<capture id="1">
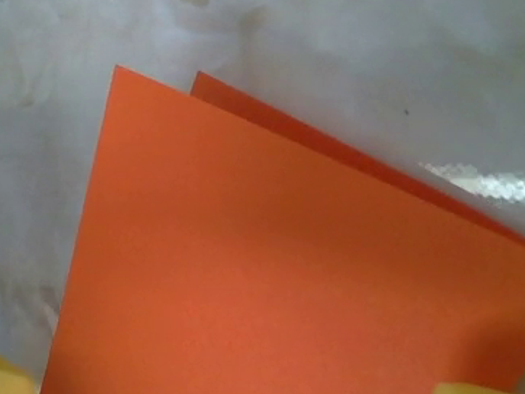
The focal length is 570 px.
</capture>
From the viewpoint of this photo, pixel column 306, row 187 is 11.2 cm away.
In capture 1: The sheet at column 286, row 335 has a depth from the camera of 11.6 cm.
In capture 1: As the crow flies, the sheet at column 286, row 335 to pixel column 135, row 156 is 4.9 cm.
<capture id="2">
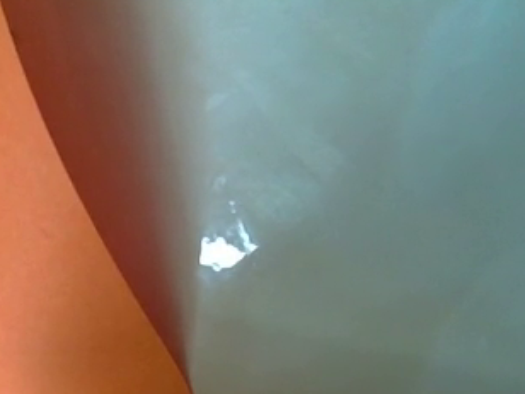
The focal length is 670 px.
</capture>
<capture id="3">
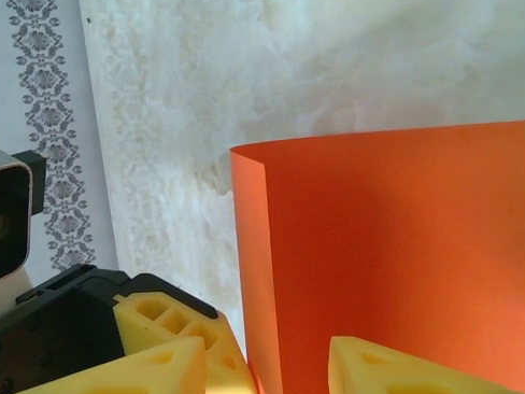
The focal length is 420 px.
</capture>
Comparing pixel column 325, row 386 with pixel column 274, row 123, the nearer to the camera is pixel column 325, row 386.
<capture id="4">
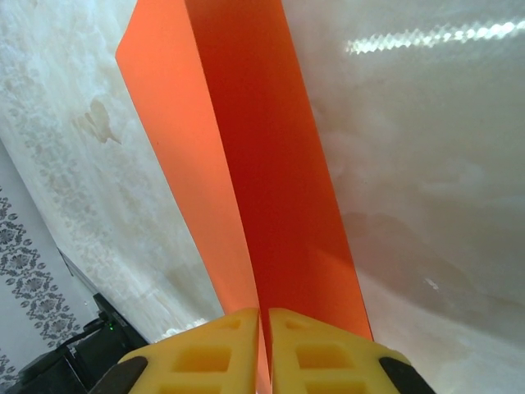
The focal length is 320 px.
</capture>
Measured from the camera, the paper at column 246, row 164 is 8.3 cm away.
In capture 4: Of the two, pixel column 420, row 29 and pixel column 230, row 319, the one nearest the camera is pixel column 420, row 29.
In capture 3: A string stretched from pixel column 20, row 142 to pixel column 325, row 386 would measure 69.1 cm.
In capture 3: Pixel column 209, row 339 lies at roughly 13.9 cm from the camera.
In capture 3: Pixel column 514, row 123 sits 9.8 cm from the camera.
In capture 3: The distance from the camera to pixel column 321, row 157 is 9.9 cm.
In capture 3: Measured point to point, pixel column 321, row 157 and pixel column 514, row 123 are 4.6 cm apart.
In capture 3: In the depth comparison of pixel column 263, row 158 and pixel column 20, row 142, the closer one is pixel column 263, row 158.
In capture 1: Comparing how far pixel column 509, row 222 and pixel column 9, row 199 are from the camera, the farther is pixel column 9, row 199.
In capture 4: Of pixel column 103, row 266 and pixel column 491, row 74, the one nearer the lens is pixel column 491, row 74.
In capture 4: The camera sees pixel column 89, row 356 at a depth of 40.9 cm.
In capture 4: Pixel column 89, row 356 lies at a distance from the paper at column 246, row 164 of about 44.4 cm.
